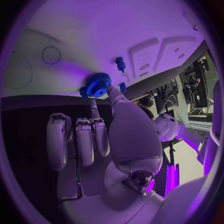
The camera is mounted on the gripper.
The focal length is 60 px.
> From where this photo was taken, how far away is the toothed blue gear at column 98, row 85? Roughly is fine. Reply in plain English.
The toothed blue gear at column 98, row 85 is at a depth of 0.12 metres.
> Compute the depth of the spot at column 67, row 86 in camera coordinates. Roughly is fine. Reply in plain English.
The estimated depth of the spot at column 67, row 86 from the camera is 0.11 metres.
> So how far is the spot at column 67, row 86 from the toothed blue gear at column 98, row 85? Roughly is fine. Reply in plain English.
The direct distance between the spot at column 67, row 86 and the toothed blue gear at column 98, row 85 works out to 0.06 metres.
